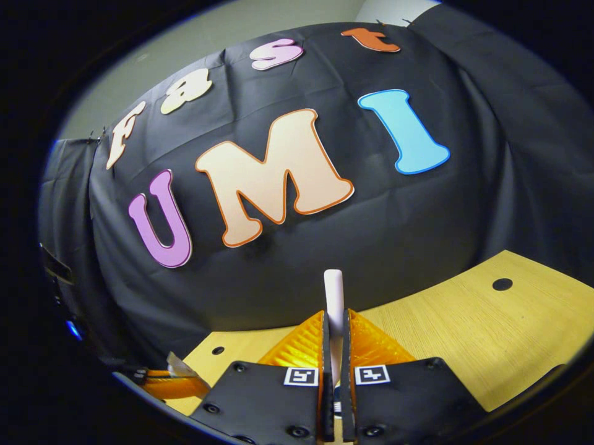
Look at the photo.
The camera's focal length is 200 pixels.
The actual distance between the point at (447, 161) and the point at (327, 372) is close to 548 millimeters.
Of the point at (286, 118) and the point at (327, 372), the one farther from the camera is the point at (286, 118).
The range from the camera to the point at (387, 96) is 382 millimeters.
The camera sees the point at (401, 169) at a depth of 406 millimeters.
In camera coordinates, the point at (289, 311) has a depth of 509 millimeters.
